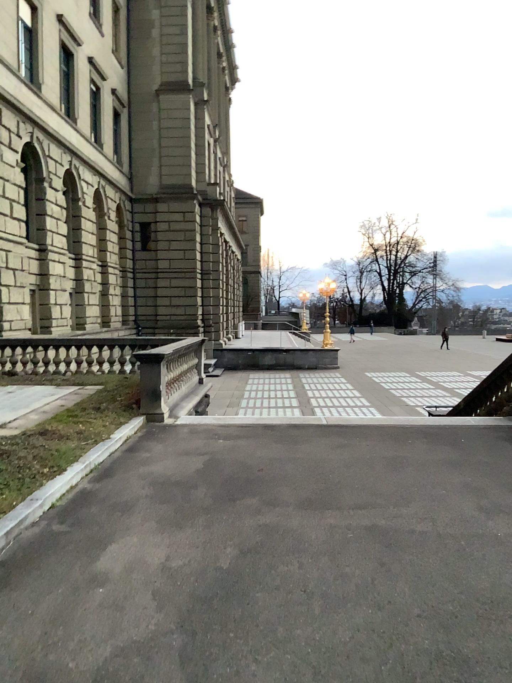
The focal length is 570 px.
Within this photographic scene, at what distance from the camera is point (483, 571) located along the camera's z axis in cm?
363

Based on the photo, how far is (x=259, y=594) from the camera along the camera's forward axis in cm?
328

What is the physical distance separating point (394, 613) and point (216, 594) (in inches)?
39.5

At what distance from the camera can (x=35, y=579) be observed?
3475mm

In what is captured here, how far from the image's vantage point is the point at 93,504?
4.79m

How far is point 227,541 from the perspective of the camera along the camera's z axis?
159 inches

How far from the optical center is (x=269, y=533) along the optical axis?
420 centimetres

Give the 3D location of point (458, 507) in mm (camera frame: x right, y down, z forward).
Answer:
(1713, 1453, 4762)

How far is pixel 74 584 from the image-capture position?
3.40 m

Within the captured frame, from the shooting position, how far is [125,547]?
395cm

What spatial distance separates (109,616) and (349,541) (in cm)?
179

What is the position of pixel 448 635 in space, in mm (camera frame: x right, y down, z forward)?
(986, 1537, 2893)

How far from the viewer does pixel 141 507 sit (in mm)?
4734

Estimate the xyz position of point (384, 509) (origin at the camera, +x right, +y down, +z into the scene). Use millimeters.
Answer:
(1072, 1457, 4703)
